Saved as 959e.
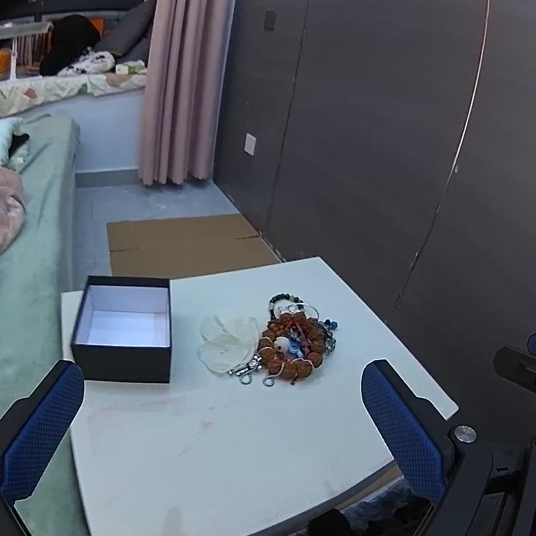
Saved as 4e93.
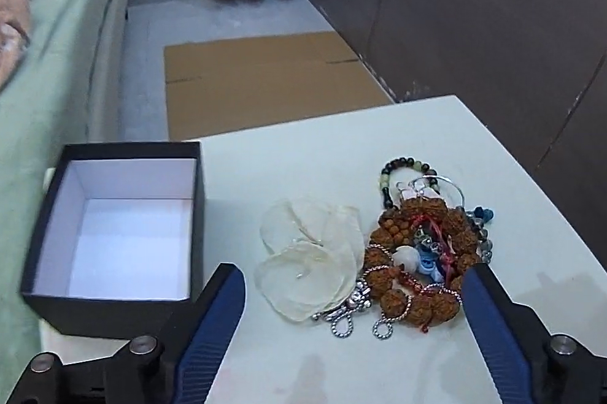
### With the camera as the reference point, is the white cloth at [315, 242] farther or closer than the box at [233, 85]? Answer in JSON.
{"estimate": "closer"}

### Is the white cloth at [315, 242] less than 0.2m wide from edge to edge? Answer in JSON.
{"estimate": true}

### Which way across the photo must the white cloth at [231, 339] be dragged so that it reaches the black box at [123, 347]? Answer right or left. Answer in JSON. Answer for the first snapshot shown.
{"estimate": "left"}

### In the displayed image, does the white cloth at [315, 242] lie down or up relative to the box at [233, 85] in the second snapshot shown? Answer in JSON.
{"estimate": "down"}

